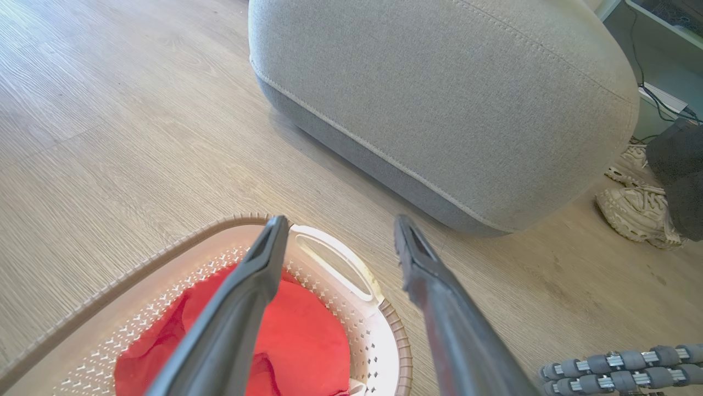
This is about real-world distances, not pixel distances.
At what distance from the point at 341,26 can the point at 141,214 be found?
390 millimetres

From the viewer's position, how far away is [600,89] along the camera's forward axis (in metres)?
0.28

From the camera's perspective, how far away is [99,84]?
0.51 m

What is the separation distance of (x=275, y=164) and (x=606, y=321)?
2.404ft

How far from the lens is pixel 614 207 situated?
0.70 metres

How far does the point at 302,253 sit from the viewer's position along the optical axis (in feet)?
0.92

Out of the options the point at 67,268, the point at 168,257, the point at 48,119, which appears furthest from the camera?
the point at 48,119

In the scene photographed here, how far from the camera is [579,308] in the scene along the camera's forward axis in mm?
513

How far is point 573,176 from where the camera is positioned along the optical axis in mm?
327

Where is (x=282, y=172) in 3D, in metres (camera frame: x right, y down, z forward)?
(-0.126, -0.032, 0.509)

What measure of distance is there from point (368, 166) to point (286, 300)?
28.1 cm

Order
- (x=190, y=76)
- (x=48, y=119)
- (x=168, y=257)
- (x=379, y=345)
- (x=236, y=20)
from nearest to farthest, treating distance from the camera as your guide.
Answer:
(x=168, y=257) → (x=379, y=345) → (x=48, y=119) → (x=190, y=76) → (x=236, y=20)

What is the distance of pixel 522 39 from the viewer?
0.28m

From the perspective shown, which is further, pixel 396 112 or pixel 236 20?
pixel 236 20

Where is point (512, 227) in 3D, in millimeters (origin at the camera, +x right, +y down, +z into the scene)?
(256, 60, 415)

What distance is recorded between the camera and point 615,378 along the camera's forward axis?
276 millimetres

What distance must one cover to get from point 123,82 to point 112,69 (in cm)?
4.9

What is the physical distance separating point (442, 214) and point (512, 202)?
0.372 ft

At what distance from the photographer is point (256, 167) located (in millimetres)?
500

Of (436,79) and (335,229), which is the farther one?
(335,229)

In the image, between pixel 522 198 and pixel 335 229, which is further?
pixel 335 229

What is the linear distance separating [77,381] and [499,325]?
530mm

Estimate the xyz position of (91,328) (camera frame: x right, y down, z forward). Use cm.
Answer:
(-19.6, 10.6, 19.5)
